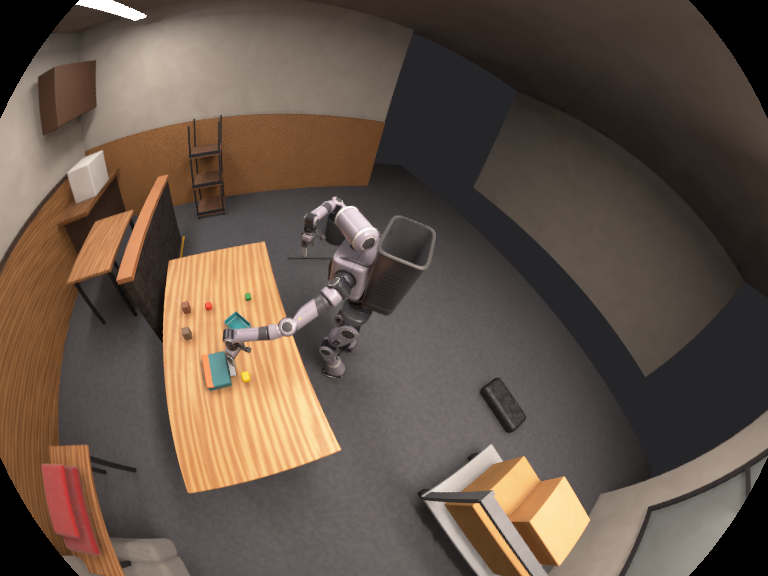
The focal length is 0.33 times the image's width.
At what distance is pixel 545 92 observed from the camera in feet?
10.244

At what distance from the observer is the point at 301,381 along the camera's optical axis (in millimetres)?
1257

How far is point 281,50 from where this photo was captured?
216.3 cm

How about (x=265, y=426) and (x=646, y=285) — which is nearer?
(x=265, y=426)

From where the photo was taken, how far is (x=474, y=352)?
264.7 cm

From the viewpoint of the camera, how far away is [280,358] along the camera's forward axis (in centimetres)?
130.9

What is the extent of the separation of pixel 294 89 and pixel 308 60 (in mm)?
500

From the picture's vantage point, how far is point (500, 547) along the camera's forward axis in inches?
32.48

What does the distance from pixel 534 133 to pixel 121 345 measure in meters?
8.263

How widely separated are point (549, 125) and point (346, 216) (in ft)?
20.367

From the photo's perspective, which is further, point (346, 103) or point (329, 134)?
point (329, 134)

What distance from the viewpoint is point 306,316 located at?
1081 mm

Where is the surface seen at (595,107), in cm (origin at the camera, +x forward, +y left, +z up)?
(211.5, -315.8, 269.5)

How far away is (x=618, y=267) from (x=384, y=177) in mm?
5623

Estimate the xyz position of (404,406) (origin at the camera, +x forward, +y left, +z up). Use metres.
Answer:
(2.042, -0.179, -1.036)

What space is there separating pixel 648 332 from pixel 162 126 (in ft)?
30.763

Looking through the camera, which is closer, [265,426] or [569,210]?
[265,426]

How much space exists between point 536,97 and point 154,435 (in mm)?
8350

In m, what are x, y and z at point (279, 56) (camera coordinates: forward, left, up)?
(2.225, 1.440, 3.189)

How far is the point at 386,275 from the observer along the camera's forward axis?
1148mm

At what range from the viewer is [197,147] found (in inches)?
97.88

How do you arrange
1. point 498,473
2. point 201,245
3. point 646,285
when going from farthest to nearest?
1. point 646,285
2. point 201,245
3. point 498,473

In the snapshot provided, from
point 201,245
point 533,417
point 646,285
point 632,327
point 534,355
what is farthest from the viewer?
point 632,327
